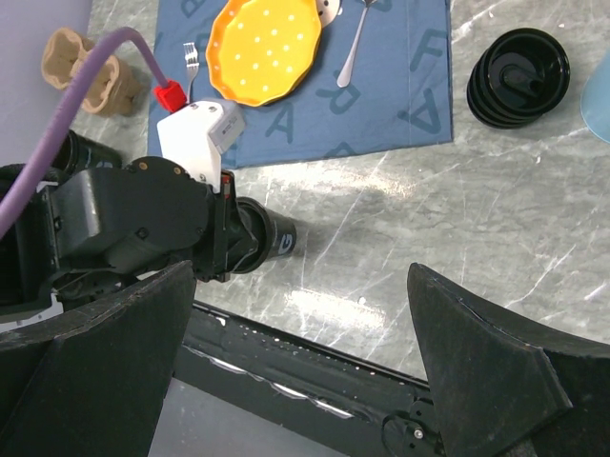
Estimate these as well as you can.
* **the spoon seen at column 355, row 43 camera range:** 20 inches
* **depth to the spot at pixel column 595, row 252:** 15 inches
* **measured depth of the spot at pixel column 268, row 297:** 22 inches
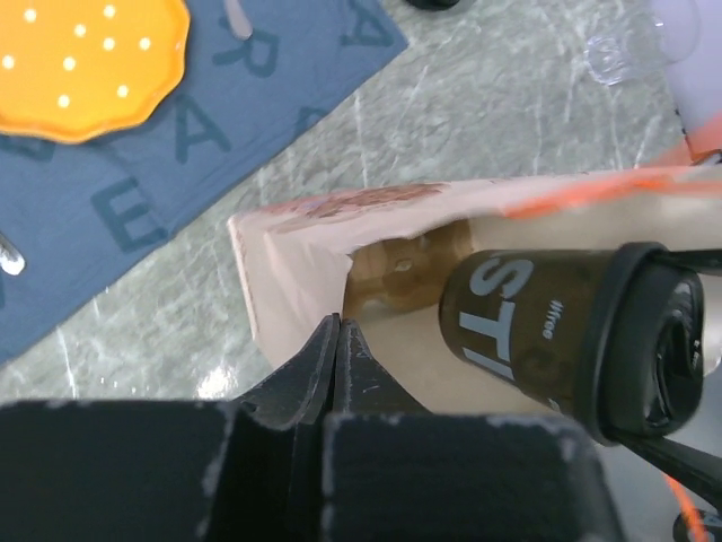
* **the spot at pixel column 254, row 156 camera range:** 16 inches
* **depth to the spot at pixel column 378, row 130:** 18 inches
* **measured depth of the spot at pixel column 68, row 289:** 14 inches
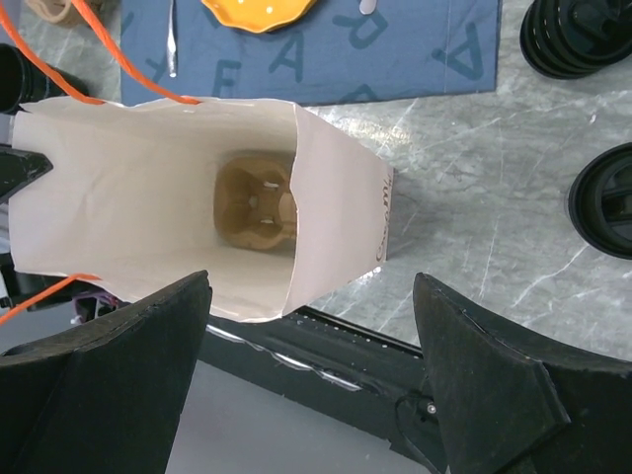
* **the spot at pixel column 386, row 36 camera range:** 17 inches
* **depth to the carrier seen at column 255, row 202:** 20 inches
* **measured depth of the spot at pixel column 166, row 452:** 4 inches
